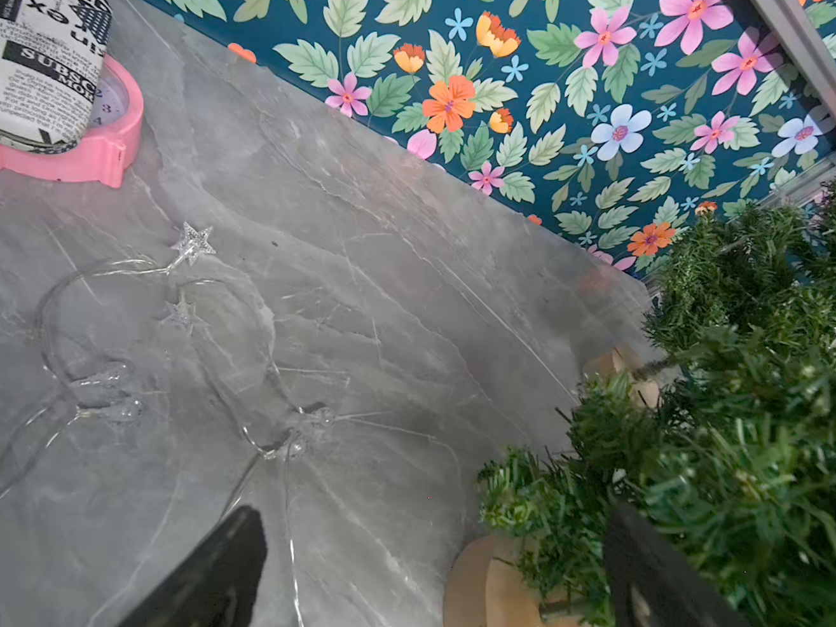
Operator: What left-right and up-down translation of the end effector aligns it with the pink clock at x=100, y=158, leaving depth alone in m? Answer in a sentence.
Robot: For a straight-on approach to the pink clock at x=100, y=158, shift the end effector 0.244 meters to the left and 0.026 meters up.
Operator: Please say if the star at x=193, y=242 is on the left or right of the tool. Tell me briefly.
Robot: The star at x=193, y=242 is positioned to the gripper's left.
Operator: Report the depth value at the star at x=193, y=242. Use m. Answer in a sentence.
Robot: Measured from the camera, the star at x=193, y=242 is 0.338 meters away.
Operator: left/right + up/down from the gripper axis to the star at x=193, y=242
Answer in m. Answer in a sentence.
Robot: It's 0.197 meters to the left and 0.037 meters down in the gripper's frame.
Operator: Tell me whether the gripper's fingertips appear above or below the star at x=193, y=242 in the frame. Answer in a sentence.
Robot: The gripper's fingertips appear below the star at x=193, y=242 in the frame.
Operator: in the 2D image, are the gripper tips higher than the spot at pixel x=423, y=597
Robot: Yes.
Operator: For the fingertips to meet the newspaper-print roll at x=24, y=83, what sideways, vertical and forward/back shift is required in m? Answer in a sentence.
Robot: My fingers reach the newspaper-print roll at x=24, y=83 once I move 0.242 meters to the left, 0.074 meters up and 0.208 meters forward.
